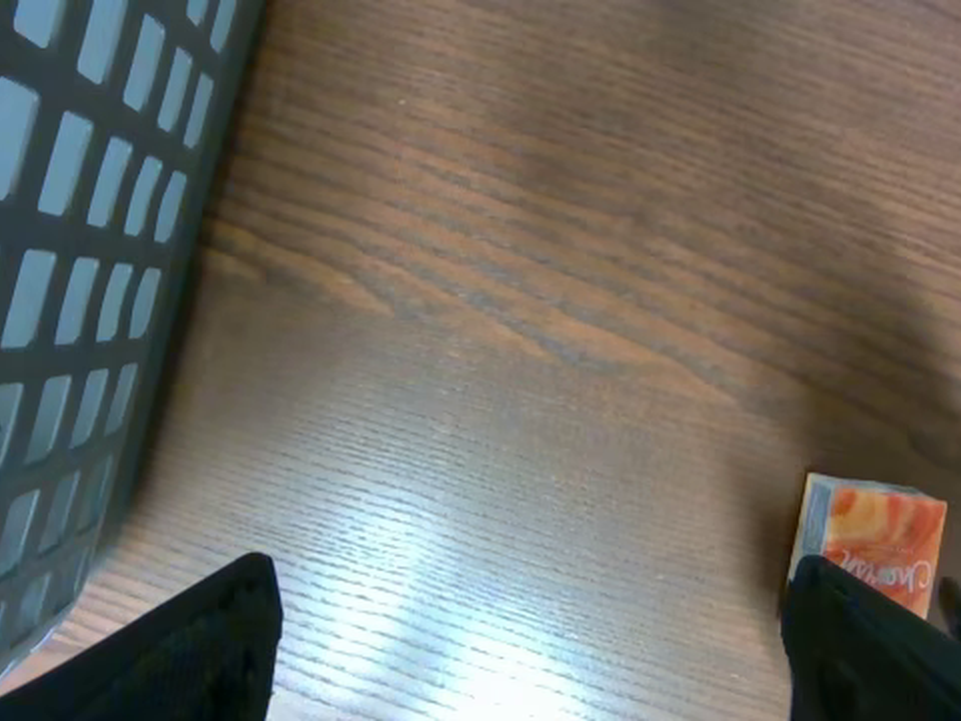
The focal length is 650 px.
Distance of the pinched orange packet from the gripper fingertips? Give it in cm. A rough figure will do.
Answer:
Roughly 23 centimetres.
